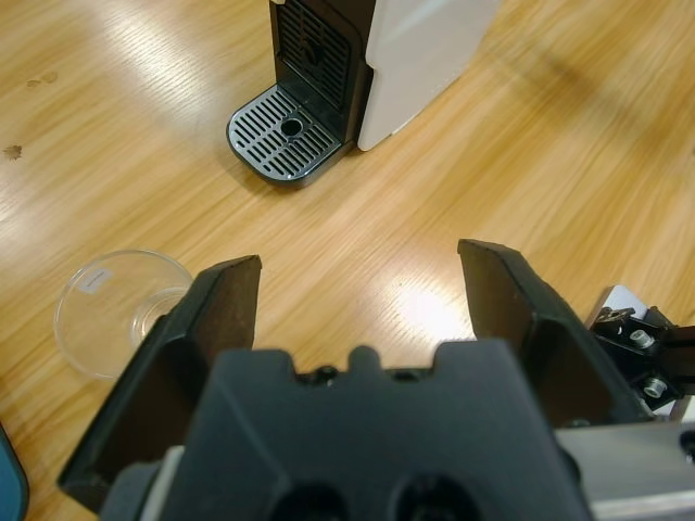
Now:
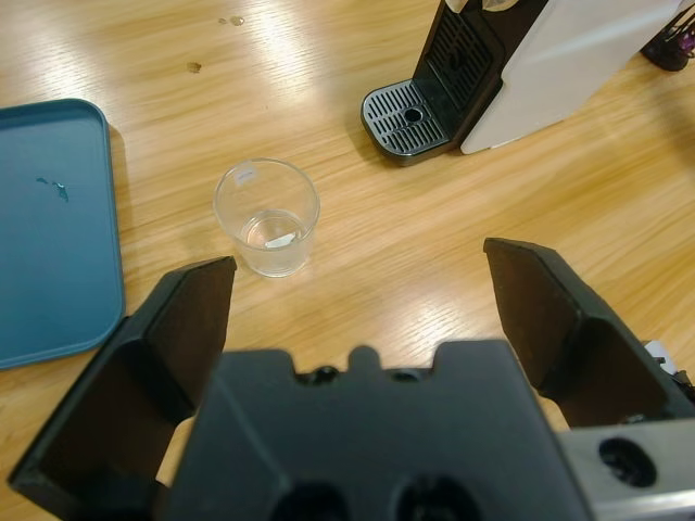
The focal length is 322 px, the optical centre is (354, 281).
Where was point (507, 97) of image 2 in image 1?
[384, 80]
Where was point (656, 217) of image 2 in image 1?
[583, 151]
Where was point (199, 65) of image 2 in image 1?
[19, 147]
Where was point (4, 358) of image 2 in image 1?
out of view
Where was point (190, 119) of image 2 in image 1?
[27, 218]
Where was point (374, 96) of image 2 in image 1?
[237, 118]
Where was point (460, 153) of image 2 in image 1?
[360, 152]
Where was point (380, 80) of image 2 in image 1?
[241, 96]
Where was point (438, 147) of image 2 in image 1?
[332, 155]
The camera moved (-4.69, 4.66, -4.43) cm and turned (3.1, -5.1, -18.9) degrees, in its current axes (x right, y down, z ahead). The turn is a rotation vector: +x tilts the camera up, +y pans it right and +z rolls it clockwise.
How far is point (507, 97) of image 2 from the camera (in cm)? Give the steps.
Match in image 1: (384, 80)
Lens distortion: small
Corrected for the turn = (384, 80) rotated by (-3.1, 5.1, 18.9) degrees = (472, 124)
Shift in x = 472 − 507 = -35 px
Pixels from centre = 472 − 354 = 118 px
Depth = (focal length × move right − pixels from centre × move ahead) ÷ shift = (322 × (-4.69) − 118 × (-4.43)) ÷ (-35) = (-1510.18 − (-522.74)) ÷ (-35) = -987.44 ÷ (-35) = 28.2 cm
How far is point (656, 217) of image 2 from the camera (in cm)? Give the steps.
Match in image 1: (583, 151)
Lens distortion: small
Corrected for the turn = (583, 151) rotated by (-3.1, 5.1, 18.9) degrees = (655, 252)
Shift in y = 252 − 217 = 35 px
Pixels from centre = 252 − 281 = -29 px
Depth = (focal length × move down − pixels from centre × move ahead) ÷ shift = (322 × 4.66 − (-29) × (-4.43)) ÷ 35 = (1500.52 − 128.47) ÷ 35 = 1372.05 ÷ 35 = 39.2 cm
